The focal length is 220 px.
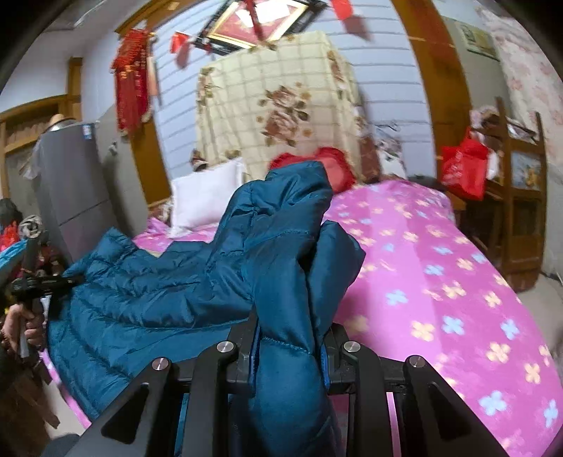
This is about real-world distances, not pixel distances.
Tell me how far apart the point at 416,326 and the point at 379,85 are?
1.212m

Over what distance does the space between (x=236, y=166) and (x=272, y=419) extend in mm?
1153

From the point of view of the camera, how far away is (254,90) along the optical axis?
3.020 ft

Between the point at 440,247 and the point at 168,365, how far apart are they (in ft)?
1.834

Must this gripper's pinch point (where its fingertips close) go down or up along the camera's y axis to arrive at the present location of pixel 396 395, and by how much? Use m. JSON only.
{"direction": "down", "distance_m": 0.019}

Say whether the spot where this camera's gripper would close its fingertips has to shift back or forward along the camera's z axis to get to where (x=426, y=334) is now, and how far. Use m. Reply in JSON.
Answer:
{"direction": "forward", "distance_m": 0.118}

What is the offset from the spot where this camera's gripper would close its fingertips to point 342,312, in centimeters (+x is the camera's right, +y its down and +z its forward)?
(9.5, 6.6, 20.7)

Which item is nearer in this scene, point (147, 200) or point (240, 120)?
point (240, 120)

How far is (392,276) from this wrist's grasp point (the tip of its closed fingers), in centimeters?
33.2

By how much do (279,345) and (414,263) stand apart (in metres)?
0.422

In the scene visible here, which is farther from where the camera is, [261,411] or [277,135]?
[277,135]

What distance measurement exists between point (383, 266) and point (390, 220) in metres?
0.241

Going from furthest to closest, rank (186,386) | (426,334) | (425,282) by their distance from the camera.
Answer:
1. (425,282)
2. (426,334)
3. (186,386)

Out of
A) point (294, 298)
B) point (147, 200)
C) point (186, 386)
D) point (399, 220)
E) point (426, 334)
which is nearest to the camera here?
point (186, 386)

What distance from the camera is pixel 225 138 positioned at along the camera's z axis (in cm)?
105.5

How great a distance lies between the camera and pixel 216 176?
1.027m

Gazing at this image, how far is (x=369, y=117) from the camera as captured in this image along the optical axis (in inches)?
37.33

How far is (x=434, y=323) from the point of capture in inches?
10.16

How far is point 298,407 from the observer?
0.067 metres

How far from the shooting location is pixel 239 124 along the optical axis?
1028 millimetres

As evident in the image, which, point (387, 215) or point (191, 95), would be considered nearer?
point (387, 215)

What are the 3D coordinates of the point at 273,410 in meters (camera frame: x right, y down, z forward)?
(-0.004, 0.061, 0.067)

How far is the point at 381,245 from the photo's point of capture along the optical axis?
0.497m

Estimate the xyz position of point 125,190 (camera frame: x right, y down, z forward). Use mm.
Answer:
(-1445, -545, 1544)

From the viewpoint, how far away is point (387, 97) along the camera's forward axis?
0.869 meters

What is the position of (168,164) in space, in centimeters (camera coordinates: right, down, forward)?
(-84.8, -62.9, 135.2)

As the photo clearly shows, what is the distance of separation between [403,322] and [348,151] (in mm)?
906
